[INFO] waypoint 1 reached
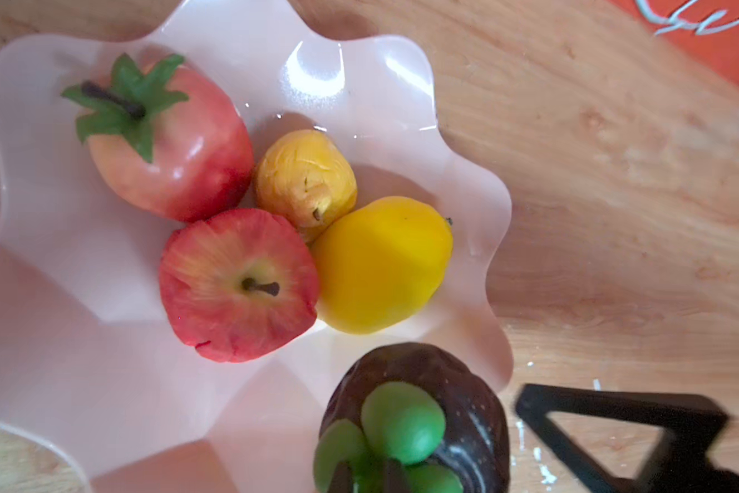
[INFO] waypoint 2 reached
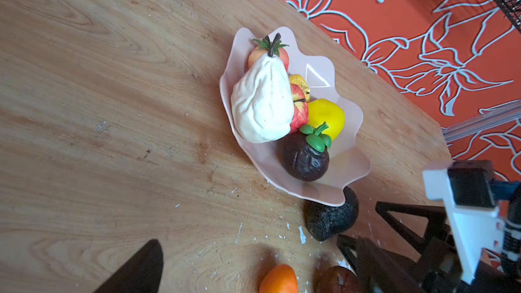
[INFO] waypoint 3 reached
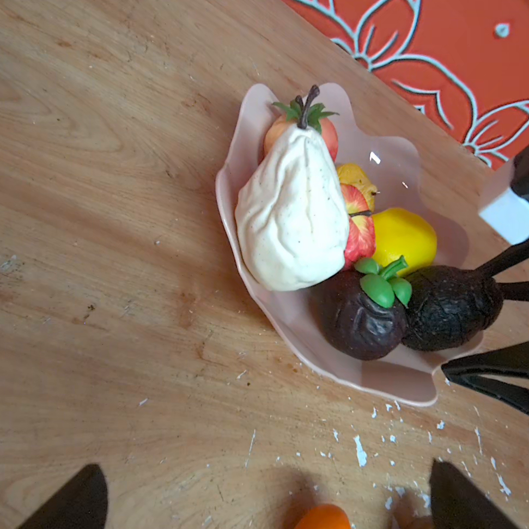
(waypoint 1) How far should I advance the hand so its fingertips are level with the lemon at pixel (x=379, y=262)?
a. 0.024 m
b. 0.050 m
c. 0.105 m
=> c
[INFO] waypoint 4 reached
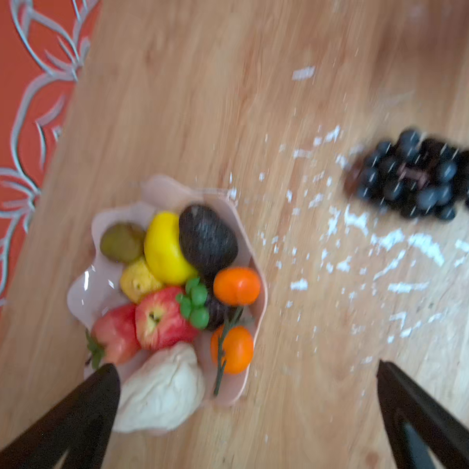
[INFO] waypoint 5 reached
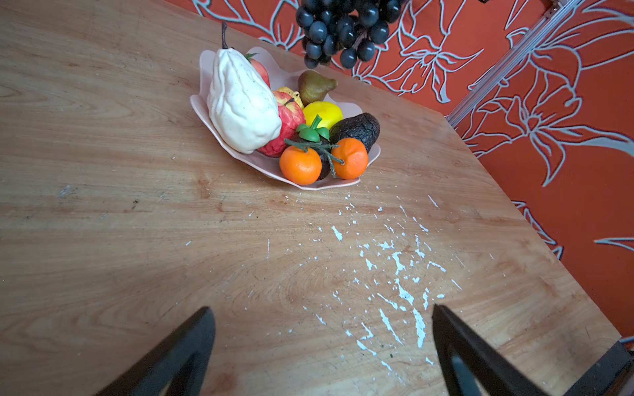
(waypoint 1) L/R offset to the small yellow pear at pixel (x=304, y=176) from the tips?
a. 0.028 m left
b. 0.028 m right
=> a
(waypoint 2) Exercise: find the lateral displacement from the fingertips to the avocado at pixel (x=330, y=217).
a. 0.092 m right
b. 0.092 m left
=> a
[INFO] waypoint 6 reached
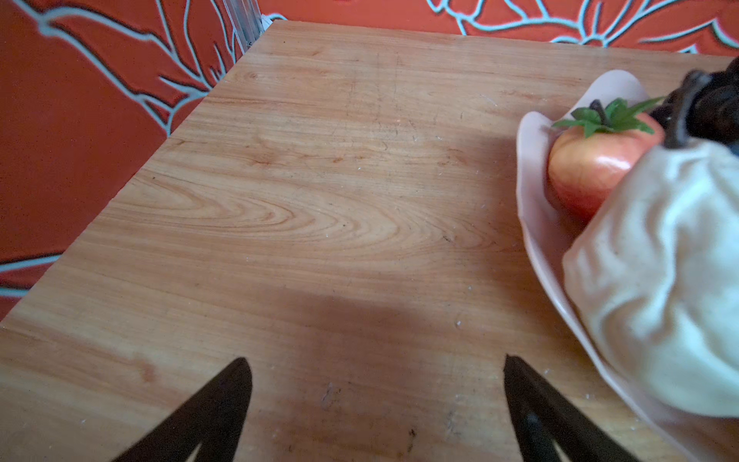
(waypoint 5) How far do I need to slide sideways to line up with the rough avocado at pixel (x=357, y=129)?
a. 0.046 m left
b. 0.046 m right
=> b
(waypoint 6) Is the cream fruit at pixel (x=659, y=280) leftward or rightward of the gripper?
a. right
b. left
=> a
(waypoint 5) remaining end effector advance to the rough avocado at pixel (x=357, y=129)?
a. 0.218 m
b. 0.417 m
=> a
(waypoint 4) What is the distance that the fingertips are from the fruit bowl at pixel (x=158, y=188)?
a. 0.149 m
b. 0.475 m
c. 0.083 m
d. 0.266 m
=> d
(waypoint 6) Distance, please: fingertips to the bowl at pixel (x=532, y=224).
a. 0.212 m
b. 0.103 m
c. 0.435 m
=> b
